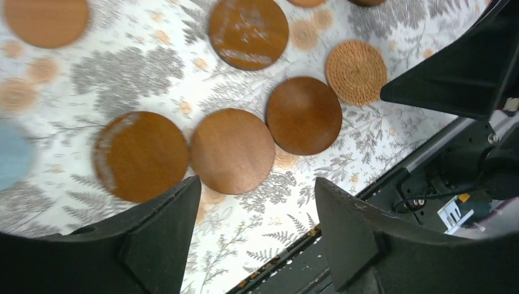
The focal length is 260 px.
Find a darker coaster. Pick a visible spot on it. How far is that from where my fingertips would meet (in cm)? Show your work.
Where the fingertips would meet: at (256, 183), depth ~ 14.9 cm
Darker coaster: at (303, 106), depth ~ 35.8 cm
Ahead = object depth - fingertip depth = 35.8 - 14.9 = 20.9 cm
Right of the fingertips ~ 6.1 cm
Down from the fingertips ~ -7.7 cm
Distance = sqrt(ahead**2 + right**2 + down**2) = sqrt(20.9**2 + 6.1**2 + (-7.7)**2) = 23.1 cm
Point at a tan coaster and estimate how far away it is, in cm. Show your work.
Location: (355, 67)
Edges: (356, 40), (356, 105)
Apparent size = 105 - 40 = 65 px
Physical size ~ 9.7 cm
Distance from the camera = focal length * physical size / apparent size = 260 * 9.7 / 65 = 38.8 cm
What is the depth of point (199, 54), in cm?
34.5
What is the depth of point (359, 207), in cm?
9.8
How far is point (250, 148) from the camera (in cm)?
34.0
